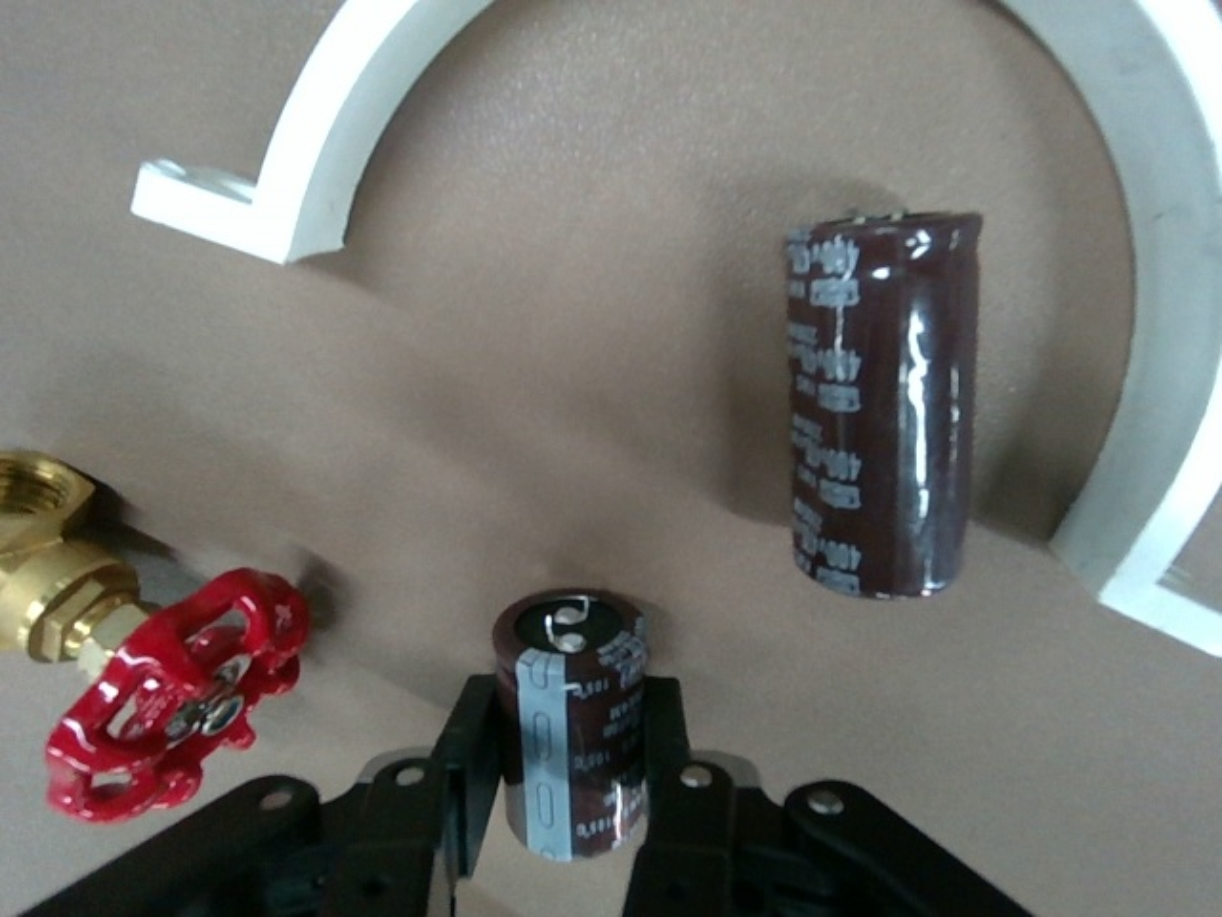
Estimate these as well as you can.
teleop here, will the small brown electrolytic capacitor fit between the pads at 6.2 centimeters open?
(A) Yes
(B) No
(A)
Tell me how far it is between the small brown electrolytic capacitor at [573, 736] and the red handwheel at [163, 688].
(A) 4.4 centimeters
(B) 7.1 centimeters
(B)
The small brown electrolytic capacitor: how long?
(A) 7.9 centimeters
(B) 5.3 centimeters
(B)
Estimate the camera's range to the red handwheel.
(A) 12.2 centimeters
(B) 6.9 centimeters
(A)
